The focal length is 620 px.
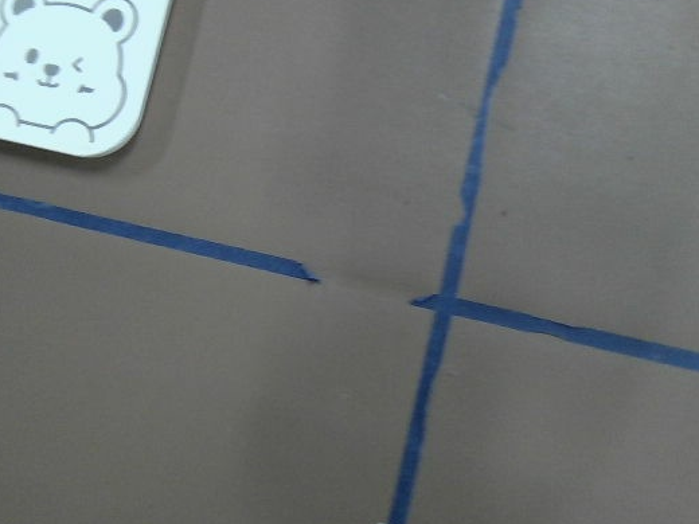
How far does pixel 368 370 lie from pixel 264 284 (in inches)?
3.14

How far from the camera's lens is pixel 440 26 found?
14.44 inches

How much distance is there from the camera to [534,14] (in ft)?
1.178

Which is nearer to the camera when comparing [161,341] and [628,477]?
[628,477]

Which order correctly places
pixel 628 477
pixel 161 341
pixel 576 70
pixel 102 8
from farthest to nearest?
pixel 102 8 → pixel 161 341 → pixel 576 70 → pixel 628 477

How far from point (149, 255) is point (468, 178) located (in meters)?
0.198

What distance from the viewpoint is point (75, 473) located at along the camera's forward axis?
375 millimetres

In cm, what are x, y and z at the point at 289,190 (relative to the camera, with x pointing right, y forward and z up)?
(-3.6, 37.1, 4.3)

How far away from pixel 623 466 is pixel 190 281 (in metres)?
0.262

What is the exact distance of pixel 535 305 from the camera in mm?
343

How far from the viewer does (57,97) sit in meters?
0.400

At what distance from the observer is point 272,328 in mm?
365

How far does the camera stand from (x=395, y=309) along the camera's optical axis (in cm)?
35.5

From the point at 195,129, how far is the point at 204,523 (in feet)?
0.773

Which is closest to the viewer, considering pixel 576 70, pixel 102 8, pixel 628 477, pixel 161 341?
pixel 628 477

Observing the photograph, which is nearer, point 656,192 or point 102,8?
point 656,192

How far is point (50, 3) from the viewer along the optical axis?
408 millimetres

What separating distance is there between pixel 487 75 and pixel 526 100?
0.026 m

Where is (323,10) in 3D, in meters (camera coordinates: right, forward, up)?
(-0.016, 0.379, 0.154)

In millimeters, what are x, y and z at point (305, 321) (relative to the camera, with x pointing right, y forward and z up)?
(-26, 362, -35)

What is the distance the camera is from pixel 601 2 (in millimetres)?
354

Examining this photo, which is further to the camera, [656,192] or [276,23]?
[276,23]

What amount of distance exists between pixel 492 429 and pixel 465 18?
236 mm
